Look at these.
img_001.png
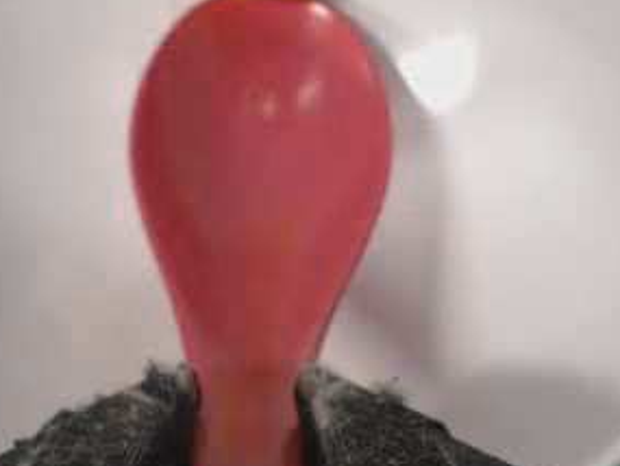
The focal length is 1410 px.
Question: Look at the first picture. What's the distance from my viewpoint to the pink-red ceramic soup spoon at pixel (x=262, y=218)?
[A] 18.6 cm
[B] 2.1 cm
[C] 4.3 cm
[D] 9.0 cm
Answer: A

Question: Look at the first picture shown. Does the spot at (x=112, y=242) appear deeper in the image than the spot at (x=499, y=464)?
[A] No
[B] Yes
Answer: B

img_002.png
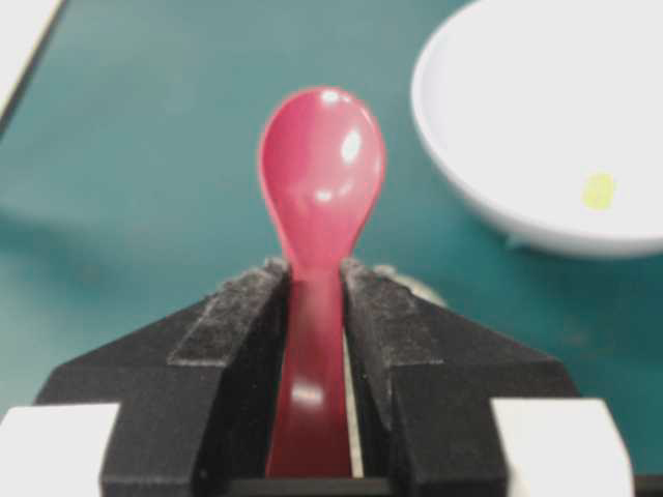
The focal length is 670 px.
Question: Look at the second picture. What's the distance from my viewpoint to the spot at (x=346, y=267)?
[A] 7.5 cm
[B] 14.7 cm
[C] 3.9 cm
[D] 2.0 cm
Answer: B

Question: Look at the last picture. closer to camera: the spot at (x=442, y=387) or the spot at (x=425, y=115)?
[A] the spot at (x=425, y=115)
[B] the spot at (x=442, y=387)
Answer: B

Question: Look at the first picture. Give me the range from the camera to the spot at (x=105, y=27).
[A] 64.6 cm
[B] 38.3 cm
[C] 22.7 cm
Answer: C

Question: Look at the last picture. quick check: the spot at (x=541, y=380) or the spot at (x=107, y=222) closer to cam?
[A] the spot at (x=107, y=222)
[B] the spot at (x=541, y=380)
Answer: B

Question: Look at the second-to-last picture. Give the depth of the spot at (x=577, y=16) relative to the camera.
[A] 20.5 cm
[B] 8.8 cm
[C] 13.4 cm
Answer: A

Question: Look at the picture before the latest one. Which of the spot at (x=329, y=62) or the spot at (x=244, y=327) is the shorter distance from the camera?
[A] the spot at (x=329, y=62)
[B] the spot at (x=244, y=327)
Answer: B

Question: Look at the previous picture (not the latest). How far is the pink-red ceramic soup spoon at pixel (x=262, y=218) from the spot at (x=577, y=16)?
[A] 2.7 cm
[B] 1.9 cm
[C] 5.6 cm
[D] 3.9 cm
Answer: C

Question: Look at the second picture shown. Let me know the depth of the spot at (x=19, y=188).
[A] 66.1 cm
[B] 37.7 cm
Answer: B

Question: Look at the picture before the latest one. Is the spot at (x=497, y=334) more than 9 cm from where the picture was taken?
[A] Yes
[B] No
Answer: A

